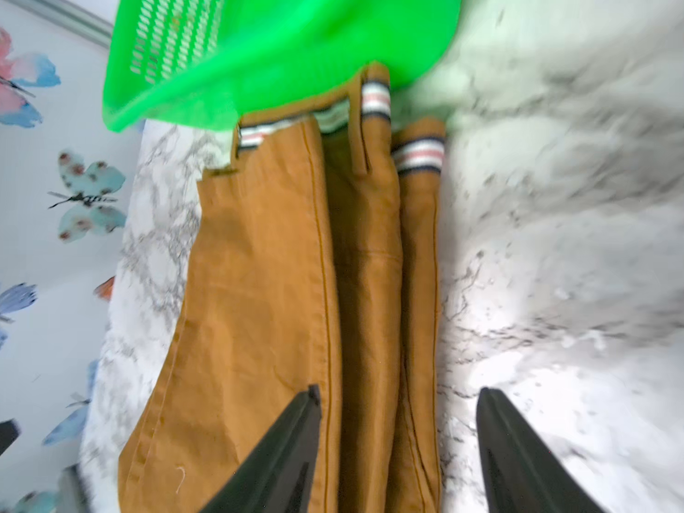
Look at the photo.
What is the Euclidean distance from the gripper fingertips to the cloth at column 290, row 319?
(A) 26mm (B) 49mm (C) 176mm (D) 93mm
(D) 93mm
